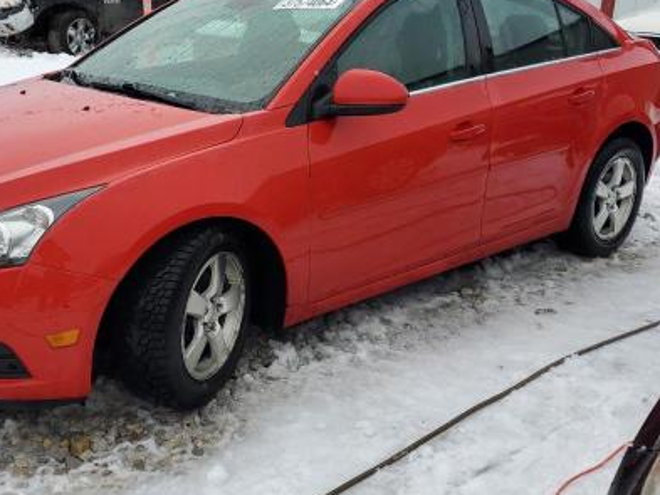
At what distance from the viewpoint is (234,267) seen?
3.12 meters

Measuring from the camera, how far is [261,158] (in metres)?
3.06

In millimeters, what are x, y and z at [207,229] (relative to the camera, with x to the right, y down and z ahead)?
(-435, -65, 2939)

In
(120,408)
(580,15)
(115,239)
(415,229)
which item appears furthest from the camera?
(580,15)

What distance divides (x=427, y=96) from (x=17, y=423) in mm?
2153

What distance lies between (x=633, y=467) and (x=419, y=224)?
6.50 ft

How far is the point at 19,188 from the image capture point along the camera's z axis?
8.54 ft

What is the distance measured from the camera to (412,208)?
3.66 metres

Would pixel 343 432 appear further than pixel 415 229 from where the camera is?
No

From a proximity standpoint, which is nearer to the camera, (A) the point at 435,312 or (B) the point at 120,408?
(B) the point at 120,408

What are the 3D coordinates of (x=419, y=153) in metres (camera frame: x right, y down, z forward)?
(0.38, -0.40, 3.60)

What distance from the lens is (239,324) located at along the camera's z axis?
3.21 metres

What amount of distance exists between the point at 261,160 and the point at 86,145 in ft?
2.08

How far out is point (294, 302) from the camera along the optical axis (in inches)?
131

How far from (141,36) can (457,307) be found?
6.79 feet

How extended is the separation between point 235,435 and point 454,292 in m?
1.72

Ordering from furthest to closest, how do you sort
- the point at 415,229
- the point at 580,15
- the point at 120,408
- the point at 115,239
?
1. the point at 580,15
2. the point at 415,229
3. the point at 120,408
4. the point at 115,239

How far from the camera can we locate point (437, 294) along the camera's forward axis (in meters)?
4.36

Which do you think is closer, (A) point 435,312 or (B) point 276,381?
(B) point 276,381

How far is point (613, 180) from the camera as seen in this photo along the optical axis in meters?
4.92

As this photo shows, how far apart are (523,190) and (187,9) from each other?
1.92 metres

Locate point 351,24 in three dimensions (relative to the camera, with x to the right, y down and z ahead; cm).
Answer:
(9, -93, 346)

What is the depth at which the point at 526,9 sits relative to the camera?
437 centimetres
